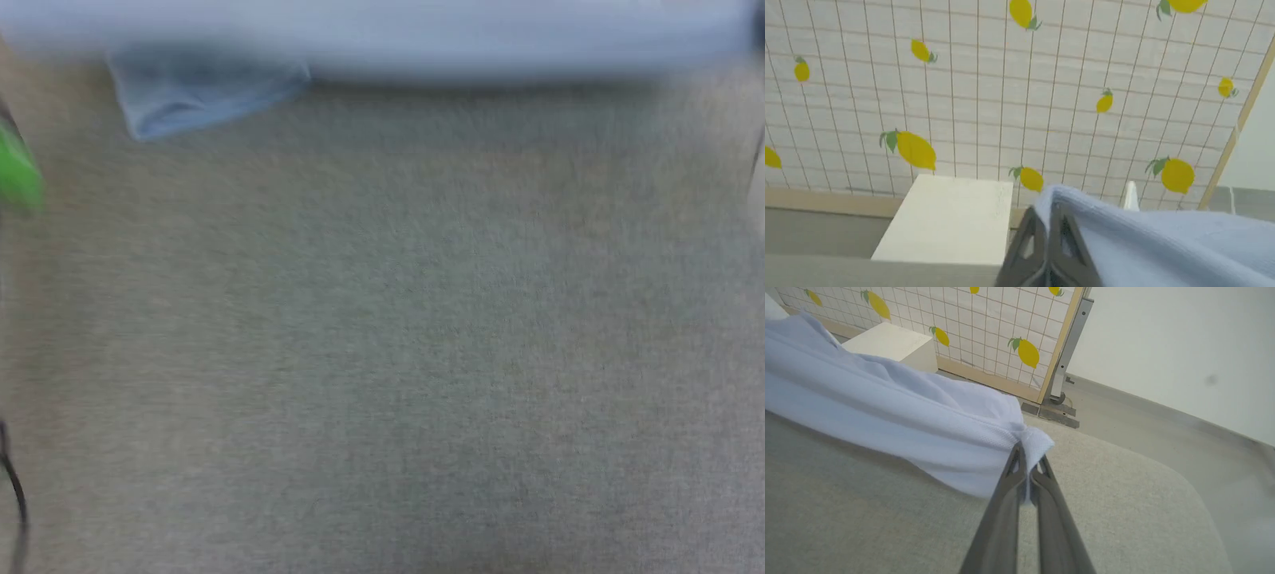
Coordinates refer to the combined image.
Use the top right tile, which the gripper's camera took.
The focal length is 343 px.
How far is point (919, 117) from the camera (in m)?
0.657
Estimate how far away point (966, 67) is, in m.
0.604
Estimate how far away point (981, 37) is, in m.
0.576
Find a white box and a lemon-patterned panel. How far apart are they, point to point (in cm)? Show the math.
White box: pixel (946, 220), depth ≈ 62.6 cm
Lemon-patterned panel: pixel (1008, 57), depth ≈ 59.4 cm
Offset across the image ≈ 30.8 cm
Depth offset = 62.6 - 59.4 = 3.2 cm
Straight-line distance = √(offset across the image² + depth offset²) = √(30.8² + 3.2²) = 31.0 cm
